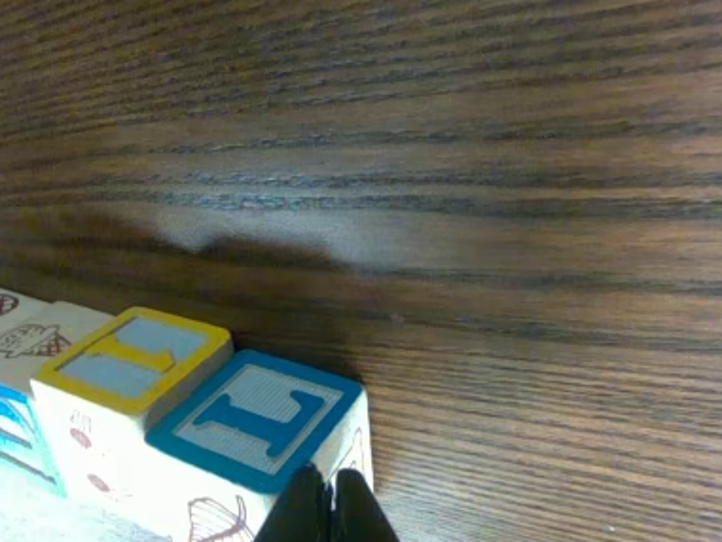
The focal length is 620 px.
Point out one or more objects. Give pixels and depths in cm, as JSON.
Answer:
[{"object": "blue-topped block", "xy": [254, 415], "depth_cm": 10.8}]

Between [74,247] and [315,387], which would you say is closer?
[315,387]

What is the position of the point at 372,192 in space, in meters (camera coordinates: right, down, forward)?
(0.002, -0.012, 0.097)

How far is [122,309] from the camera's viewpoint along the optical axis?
143mm

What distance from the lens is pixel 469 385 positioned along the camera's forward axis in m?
0.10

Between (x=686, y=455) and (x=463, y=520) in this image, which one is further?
(x=463, y=520)

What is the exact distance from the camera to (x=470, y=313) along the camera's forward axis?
9.8 cm

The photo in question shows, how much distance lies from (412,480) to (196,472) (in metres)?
0.04

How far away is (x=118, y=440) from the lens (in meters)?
0.11

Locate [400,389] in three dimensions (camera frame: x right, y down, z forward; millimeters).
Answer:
(7, 22, 113)

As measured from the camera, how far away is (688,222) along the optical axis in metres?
0.08

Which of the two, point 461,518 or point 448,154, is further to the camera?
point 461,518

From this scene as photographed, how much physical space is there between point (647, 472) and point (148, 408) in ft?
0.27

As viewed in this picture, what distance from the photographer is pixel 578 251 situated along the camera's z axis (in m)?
0.09

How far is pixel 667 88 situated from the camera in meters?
0.07

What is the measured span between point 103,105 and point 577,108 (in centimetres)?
8.7

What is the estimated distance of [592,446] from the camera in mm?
99

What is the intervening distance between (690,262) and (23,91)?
0.420 feet
